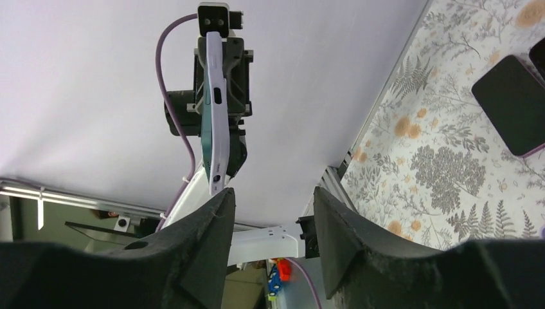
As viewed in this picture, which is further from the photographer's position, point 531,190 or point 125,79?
point 125,79

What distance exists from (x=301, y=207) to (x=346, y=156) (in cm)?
25.0

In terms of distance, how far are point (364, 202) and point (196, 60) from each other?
49.4 cm

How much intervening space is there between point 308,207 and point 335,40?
0.53 m

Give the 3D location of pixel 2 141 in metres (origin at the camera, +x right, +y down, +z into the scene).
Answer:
(-0.731, -0.042, 0.736)

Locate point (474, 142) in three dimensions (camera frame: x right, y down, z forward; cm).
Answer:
(31.0, -2.3, 42.8)

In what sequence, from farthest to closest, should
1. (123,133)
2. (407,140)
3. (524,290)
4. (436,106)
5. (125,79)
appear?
(123,133), (125,79), (407,140), (436,106), (524,290)

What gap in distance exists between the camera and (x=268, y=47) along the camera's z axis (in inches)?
27.51

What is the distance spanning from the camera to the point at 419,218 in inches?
19.50

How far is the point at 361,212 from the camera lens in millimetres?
664

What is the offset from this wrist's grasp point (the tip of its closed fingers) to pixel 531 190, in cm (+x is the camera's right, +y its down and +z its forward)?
(31.9, 2.3, 19.2)

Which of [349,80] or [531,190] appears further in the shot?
[349,80]

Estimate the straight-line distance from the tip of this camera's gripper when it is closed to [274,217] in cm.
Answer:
84.7

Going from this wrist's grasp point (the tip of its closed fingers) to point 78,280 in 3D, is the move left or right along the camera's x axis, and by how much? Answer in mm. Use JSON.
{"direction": "left", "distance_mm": 24}

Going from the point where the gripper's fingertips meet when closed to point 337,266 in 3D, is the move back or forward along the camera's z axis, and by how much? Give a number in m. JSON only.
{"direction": "back", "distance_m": 0.063}

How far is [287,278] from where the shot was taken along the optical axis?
970mm

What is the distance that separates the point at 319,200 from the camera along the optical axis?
124 millimetres

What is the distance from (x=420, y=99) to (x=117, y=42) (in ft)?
2.28

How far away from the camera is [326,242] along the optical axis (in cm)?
10.2

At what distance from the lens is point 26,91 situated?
68.2cm

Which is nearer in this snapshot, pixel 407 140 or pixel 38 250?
pixel 38 250

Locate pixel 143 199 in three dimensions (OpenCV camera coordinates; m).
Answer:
(-0.416, 0.131, 0.875)

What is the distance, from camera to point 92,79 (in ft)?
2.25

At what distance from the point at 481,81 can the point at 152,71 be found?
0.69 metres

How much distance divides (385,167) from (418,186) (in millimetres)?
108

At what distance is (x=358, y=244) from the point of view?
0.07 meters

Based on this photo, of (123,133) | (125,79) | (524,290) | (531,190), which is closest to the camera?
(524,290)
